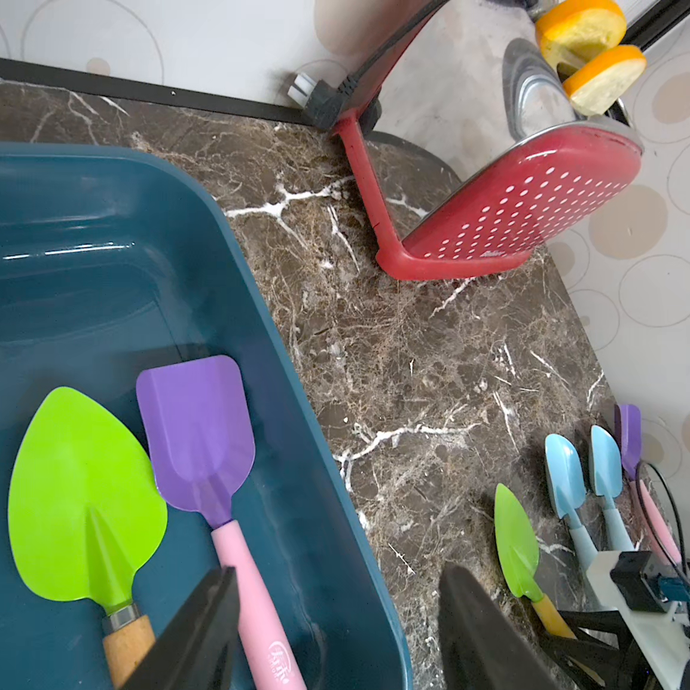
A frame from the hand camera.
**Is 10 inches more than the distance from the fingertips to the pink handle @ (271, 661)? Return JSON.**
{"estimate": true}

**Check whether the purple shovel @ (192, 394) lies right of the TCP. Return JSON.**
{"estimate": false}

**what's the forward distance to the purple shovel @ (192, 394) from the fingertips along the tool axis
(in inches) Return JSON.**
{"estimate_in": 6.3}

